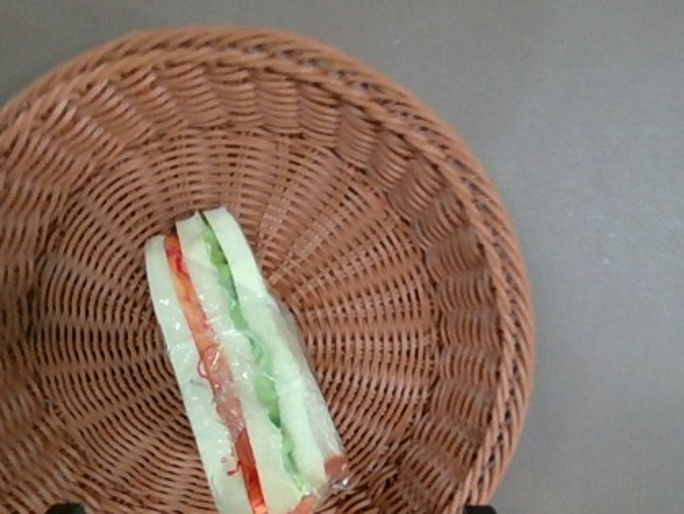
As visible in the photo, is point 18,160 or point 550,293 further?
point 550,293

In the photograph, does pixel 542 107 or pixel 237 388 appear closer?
pixel 237 388

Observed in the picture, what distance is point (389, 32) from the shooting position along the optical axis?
33.4cm

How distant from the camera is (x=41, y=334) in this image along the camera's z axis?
335 millimetres

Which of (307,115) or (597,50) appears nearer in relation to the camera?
(307,115)

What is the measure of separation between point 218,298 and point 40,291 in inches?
4.73

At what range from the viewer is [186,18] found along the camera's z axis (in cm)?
33.1

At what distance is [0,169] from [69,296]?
0.244ft

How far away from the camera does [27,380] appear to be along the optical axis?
0.33 metres

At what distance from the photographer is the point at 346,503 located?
34.3 cm

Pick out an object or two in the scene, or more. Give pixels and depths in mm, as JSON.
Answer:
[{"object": "basket", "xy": [43, 237], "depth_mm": 328}, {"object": "sandwich", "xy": [243, 373], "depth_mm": 250}]

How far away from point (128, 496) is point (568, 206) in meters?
0.29

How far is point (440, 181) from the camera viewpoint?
289mm

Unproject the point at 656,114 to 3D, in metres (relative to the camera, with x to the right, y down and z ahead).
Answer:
(0.163, -0.073, 0.340)

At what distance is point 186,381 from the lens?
0.25 meters

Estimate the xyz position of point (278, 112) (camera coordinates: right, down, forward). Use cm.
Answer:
(-3.1, -6.8, 30.9)

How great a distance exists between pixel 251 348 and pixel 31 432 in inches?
6.14

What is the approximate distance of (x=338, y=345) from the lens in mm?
331
